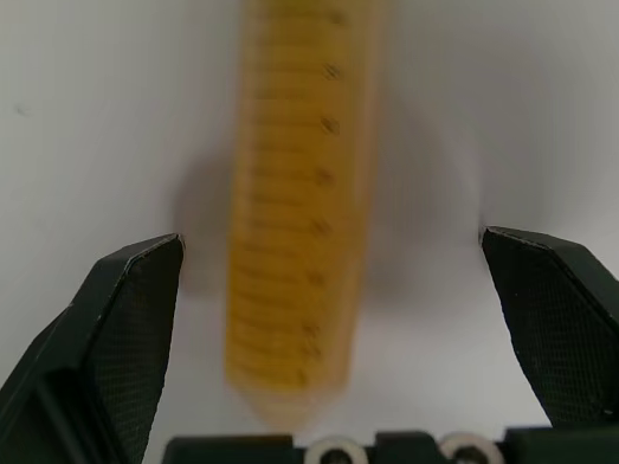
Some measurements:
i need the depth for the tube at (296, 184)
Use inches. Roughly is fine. 3 inches
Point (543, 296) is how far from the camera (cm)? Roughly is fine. 8 centimetres
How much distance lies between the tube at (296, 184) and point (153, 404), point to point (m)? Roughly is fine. 0.05 metres
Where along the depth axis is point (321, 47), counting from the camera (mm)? 79 millimetres
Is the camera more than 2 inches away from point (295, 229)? yes
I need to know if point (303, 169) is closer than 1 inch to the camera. no
